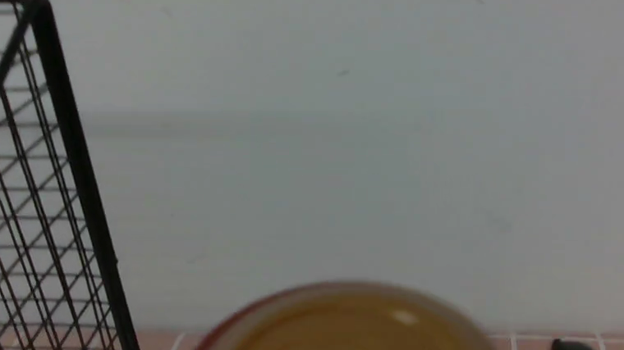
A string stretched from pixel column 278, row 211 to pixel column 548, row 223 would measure 15.6 cm.
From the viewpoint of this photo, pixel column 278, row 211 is 44.0 cm away.
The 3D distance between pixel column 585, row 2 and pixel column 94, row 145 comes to 26.9 cm.
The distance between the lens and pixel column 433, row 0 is 35.2 cm.
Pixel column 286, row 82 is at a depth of 38.8 cm.
